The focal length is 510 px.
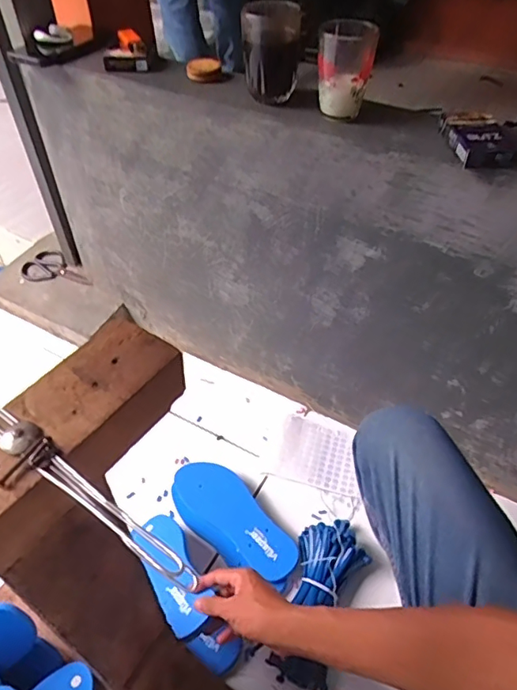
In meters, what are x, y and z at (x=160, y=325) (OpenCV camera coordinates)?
(-0.205, -0.040, 1.064)

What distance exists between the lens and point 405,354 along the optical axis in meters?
0.75

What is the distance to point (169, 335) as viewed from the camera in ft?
3.51

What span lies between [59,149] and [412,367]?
67.9 cm

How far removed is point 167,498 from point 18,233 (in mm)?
881

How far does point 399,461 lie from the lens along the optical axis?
0.55 meters

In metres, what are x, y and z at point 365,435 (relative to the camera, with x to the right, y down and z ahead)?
(0.123, 0.104, 0.584)

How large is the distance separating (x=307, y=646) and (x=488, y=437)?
42.5 centimetres

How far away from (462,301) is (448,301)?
0.02m

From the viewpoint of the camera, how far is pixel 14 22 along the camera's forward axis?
75.9cm

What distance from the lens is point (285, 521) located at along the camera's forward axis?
2.720ft

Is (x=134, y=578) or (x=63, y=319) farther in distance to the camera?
(x=63, y=319)

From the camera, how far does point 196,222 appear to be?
32.12 inches

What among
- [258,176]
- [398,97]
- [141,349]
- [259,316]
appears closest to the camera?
[141,349]

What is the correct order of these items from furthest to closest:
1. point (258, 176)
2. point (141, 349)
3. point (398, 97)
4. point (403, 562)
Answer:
point (398, 97) → point (258, 176) → point (403, 562) → point (141, 349)

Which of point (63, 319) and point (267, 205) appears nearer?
point (267, 205)

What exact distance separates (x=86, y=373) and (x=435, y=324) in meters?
0.52

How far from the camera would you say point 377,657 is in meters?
0.46

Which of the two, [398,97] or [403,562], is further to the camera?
[398,97]

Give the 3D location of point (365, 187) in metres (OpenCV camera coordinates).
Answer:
(0.130, -0.190, 0.619)

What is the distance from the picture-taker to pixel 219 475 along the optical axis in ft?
2.74

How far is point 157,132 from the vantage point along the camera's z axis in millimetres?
733

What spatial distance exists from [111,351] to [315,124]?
42.5 centimetres
